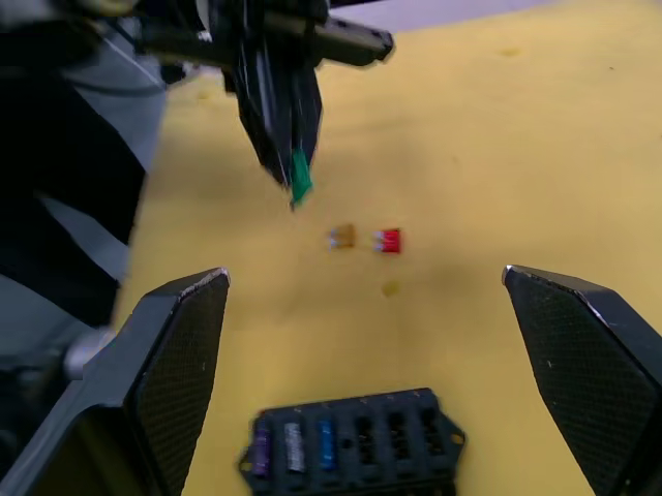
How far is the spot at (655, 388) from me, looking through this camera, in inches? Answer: 2.3 in
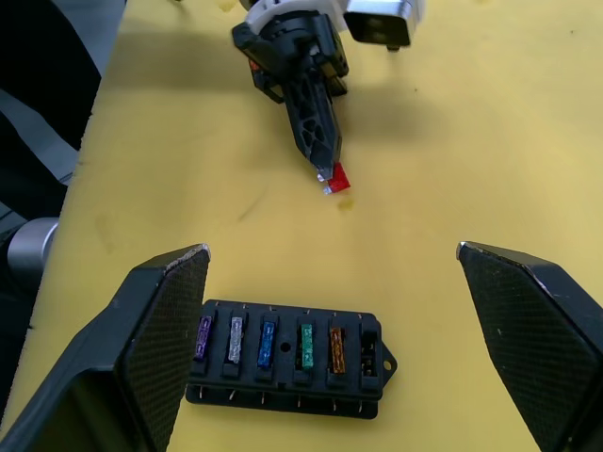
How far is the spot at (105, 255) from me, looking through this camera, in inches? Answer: 9.0 in
